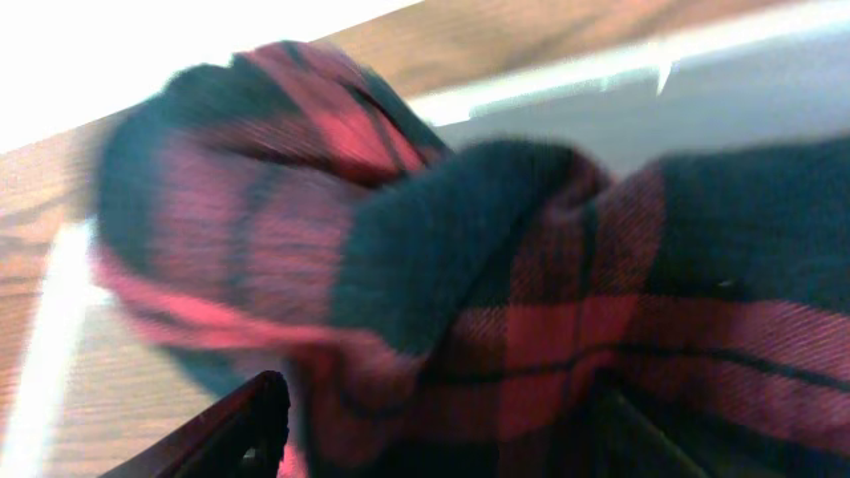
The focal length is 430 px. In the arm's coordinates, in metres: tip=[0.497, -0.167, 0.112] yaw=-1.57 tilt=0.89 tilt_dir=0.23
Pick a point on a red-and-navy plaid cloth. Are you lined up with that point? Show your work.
Red-and-navy plaid cloth: pixel (453, 279)
Where the gripper would land if lowered straight down: (424, 392)
Gap right in the image: about 0.013 m
Gap up in the image: about 0.017 m
Image right, in the arm's axes = (cos(yaw), sin(yaw)) = (cos(-1.57), sin(-1.57)) = (0.001, -1.000)
Image up, in the arm's axes = (-sin(yaw), cos(yaw)) = (1.000, 0.001)
Move = gap right * image right + gap up * image up = 0.013 * (0.001, -1.000) + 0.017 * (1.000, 0.001) = (0.017, -0.013) m
Goal = tip + move = (0.497, -0.167) + (0.017, -0.013) = (0.514, -0.180) m
Distance to move = sqrt(0.017^2 + (-0.013)^2) = 0.021 m
Lined up (within 0.02 m)? 0.021 >= 0.02, so no
